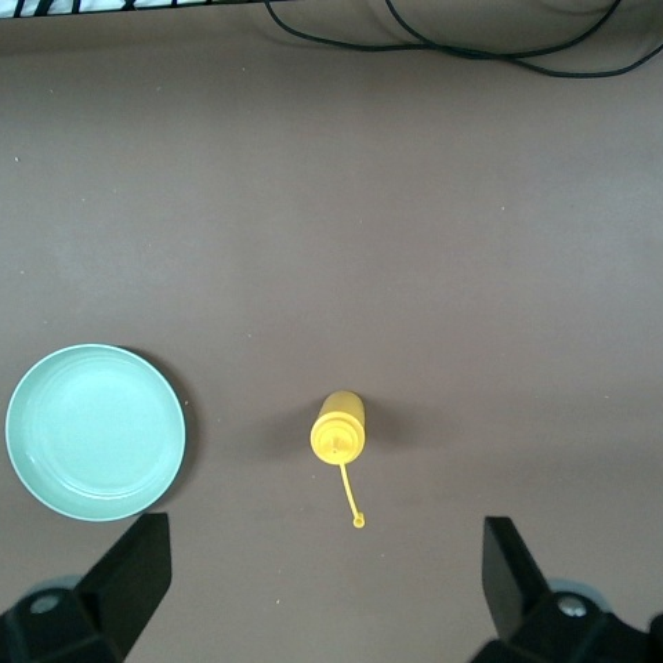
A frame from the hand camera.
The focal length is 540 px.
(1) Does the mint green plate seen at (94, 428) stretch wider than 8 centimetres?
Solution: Yes.
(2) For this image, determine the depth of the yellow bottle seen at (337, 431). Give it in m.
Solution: Close to 0.458 metres.
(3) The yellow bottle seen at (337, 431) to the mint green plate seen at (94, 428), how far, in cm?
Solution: They're about 32.0 centimetres apart.
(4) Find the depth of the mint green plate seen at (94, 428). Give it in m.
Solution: I'd say 0.603 metres.
